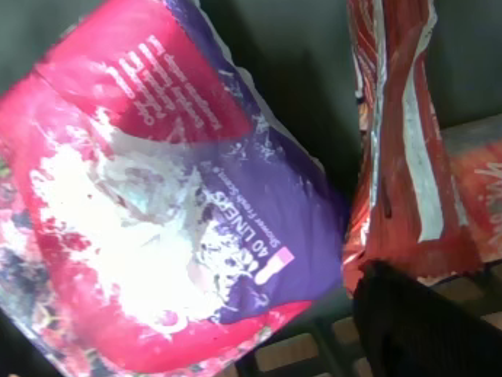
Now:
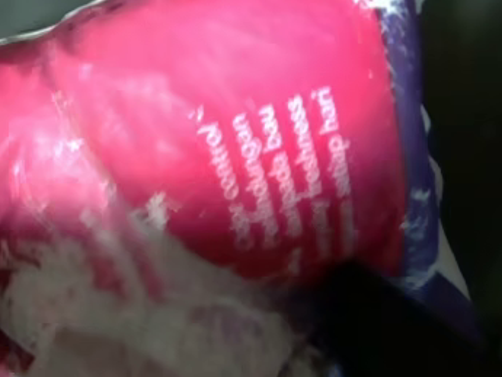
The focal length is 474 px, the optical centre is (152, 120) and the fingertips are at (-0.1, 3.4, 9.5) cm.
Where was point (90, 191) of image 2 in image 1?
[70, 117]
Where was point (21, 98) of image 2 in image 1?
[29, 88]
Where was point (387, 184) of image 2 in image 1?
[201, 68]
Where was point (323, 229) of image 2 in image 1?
[186, 102]
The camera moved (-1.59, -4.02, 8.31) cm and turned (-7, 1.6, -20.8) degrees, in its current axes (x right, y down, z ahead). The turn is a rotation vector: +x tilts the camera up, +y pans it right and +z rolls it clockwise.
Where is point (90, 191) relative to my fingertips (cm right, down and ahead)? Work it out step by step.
Same point in image 1: (70, 117)
Lens distortion: small
Without the rotation = (70, 117) rotated by (7, -1.6, 20.8) degrees = (73, 28)
Shift in y = 28 - 191 = -163 px
Pixels from centre = 28 - 120 = -92 px
Depth = (focal length * move down - pixels from centre * move ahead) / shift = (474 * (-4.02) - (-92) * 8.31) / (-163) = (-1905.48 - (-764.52)) / (-163) = -1140.96 / (-163) = 7.0 cm
Right of the camera = (x - centre x) * depth / focal length = (90 - 152) * 7.0 / 474 = -0.9 cm
Down from the camera = (y - centre y) * depth / focal length = (191 - 120) * 7.0 / 474 = 1.0 cm
Offset = (right, down, depth) - fingertips = (-0.9, 1.0, 7.0) - (-0.1, 3.4, 9.5) = (-0.8, -2.4, -2.5) cm
Between the fingers? no
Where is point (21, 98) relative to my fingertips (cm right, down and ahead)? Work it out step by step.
Same point in image 1: (29, 88)
Lens distortion: small
Without the rotation = (29, 88) rotated by (7, -1.6, 20.8) degrees = (43, -16)
Shift in y = -16 - 98 = -114 px
Pixels from centre = -16 - 120 = -136 px
Depth = (focal length * move down - pixels from centre * move ahead) / shift = (474 * (-4.02) - (-136) * 8.31) / (-114) = (-1905.48 - (-1130.16)) / (-114) = -775.32 / (-114) = 6.8 cm
Right of the camera = (x - centre x) * depth / focal length = (21 - 152) * 6.8 / 474 = -1.9 cm
Down from the camera = (y - centre y) * depth / focal length = (98 - 120) * 6.8 / 474 = -0.3 cm
Offset = (right, down, depth) - fingertips = (-1.9, -0.3, 6.8) - (-0.1, 3.4, 9.5) = (-1.8, -3.7, -2.7) cm
Between the fingers? no
